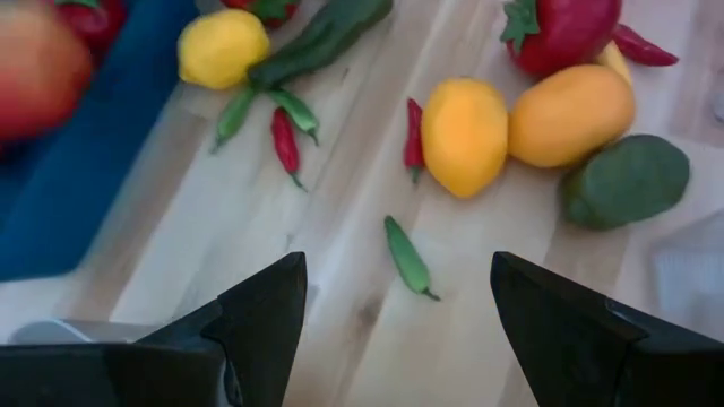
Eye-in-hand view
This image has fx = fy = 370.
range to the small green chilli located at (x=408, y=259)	9.4 inches
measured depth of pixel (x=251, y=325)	2.7 inches
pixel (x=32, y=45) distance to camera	8.0 inches
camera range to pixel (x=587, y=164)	8.4 inches
